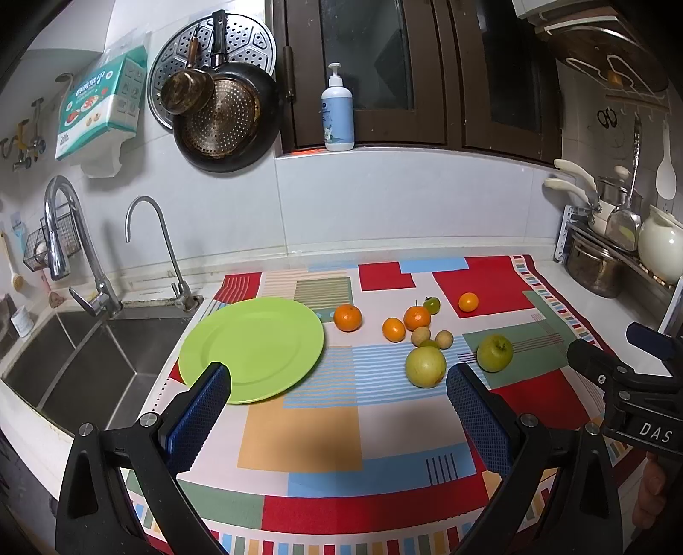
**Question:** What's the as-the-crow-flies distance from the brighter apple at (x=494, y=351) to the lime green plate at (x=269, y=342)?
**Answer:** Close to 0.308 metres.

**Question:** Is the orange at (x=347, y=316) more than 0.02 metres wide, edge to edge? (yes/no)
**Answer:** yes

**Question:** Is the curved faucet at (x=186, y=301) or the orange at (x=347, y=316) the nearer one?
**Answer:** Should be the orange.

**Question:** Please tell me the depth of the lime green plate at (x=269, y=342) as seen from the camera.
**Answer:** 0.371 metres from the camera.

